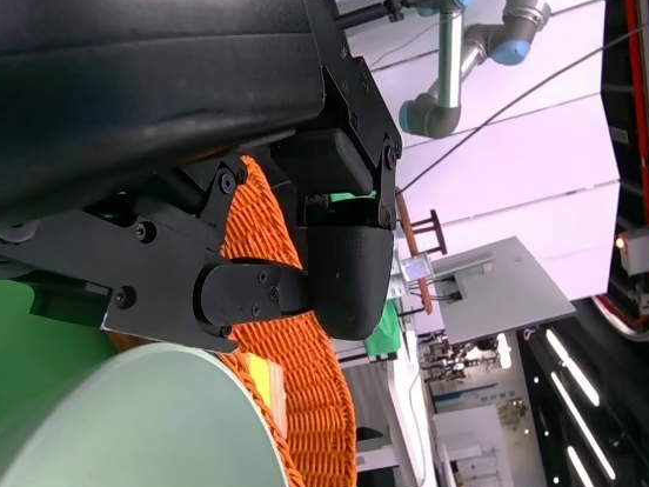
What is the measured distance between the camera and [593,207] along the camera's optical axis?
2.067 meters

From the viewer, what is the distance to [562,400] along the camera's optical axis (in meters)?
5.266

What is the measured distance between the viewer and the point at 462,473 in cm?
553.8

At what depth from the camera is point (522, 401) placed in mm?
5280

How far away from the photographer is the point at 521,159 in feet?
6.744

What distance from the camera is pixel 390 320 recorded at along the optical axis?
3.404 feet

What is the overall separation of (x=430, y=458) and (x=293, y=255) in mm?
1292

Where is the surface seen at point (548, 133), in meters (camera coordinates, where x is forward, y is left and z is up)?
(2.021, -1.004, 0.493)

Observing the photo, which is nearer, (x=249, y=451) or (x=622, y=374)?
(x=249, y=451)

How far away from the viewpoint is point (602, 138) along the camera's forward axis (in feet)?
6.499

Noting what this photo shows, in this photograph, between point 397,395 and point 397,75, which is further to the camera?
point 397,75

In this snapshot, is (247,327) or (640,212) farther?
(640,212)

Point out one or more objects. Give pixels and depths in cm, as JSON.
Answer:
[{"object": "white wall", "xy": [539, 193], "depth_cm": 206.2}]

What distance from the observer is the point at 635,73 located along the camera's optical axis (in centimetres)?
352.9

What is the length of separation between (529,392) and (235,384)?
5878 millimetres

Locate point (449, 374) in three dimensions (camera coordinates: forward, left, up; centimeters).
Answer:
(535.5, -147.1, -154.0)

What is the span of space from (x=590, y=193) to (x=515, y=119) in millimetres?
477

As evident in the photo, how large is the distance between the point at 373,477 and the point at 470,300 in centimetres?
60.6
